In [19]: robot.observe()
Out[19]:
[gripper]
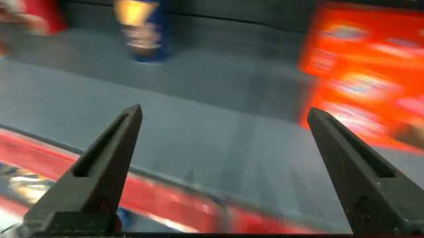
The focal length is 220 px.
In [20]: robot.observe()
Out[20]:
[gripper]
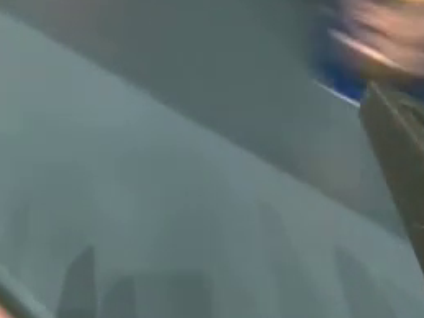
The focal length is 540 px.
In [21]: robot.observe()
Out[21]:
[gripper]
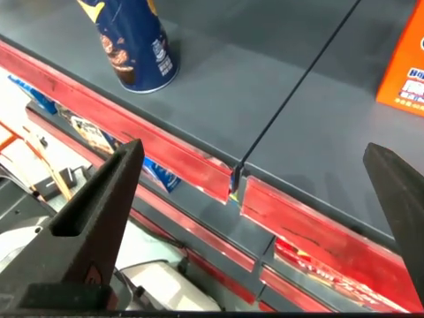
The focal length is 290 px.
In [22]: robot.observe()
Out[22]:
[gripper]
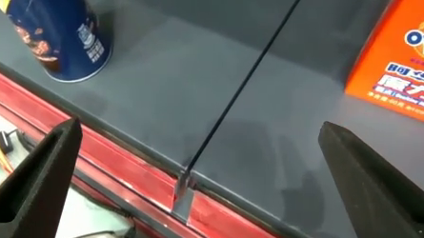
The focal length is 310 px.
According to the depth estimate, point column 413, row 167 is 22.3cm from the camera.
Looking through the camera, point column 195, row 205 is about 23.0cm away.
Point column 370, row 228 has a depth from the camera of 9.5cm.
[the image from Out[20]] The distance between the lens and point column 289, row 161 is 26.7cm.
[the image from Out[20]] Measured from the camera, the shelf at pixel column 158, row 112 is 28.0cm away.
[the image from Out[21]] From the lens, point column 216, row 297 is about 102.9cm away.
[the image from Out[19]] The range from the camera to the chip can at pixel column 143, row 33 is 33.7cm.
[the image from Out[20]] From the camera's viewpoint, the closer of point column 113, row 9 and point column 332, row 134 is point column 332, row 134.
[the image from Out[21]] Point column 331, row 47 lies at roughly 29.5cm from the camera.
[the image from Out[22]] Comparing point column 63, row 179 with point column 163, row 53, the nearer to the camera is point column 63, row 179.
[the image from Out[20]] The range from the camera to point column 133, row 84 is 29.1cm.
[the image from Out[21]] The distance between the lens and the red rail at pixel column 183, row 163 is 28.2cm.
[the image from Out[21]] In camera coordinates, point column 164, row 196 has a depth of 70.5cm.
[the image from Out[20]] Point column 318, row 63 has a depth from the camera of 31.5cm.
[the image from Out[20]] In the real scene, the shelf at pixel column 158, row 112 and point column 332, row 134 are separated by 8.8cm, point to point.
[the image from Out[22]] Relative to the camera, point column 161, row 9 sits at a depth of 30.7cm.
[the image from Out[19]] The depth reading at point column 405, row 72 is 20.0cm.
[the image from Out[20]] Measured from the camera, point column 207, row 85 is 29.5cm away.
